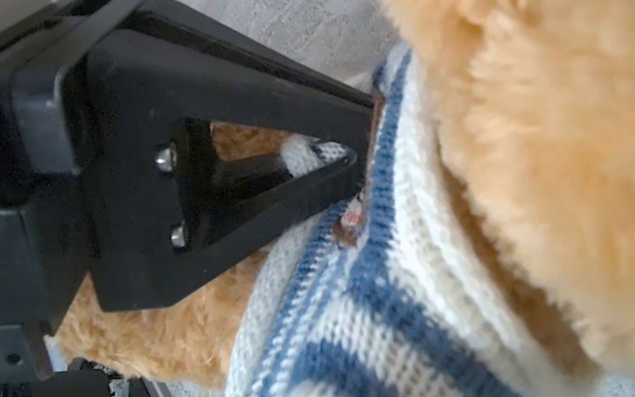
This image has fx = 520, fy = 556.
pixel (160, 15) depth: 148mm
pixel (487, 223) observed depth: 80mm
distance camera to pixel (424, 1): 78mm
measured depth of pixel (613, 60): 61mm
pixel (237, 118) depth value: 122mm
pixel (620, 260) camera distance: 67mm
